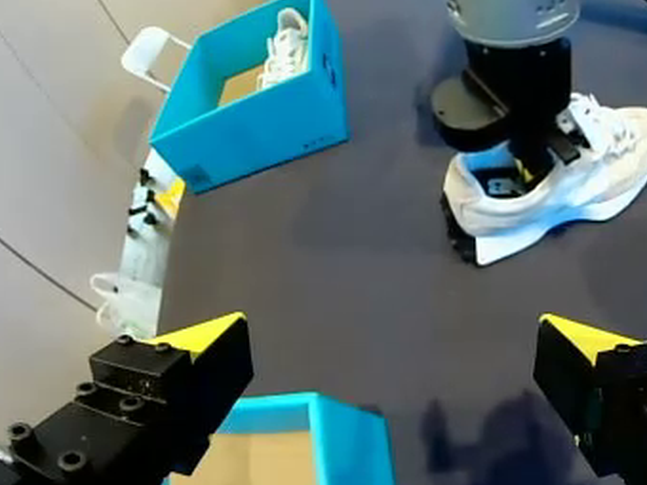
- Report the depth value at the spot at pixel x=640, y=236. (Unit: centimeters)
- 33.9 cm.
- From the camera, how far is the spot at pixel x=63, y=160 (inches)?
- 65.3 in.
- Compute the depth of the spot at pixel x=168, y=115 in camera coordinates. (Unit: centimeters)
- 66.1 cm.
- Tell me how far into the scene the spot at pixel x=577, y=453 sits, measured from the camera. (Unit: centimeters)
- 27.7 cm.
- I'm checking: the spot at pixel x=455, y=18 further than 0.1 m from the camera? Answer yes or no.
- Yes.
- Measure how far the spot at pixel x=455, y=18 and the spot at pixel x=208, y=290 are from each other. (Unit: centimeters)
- 48.3 cm.
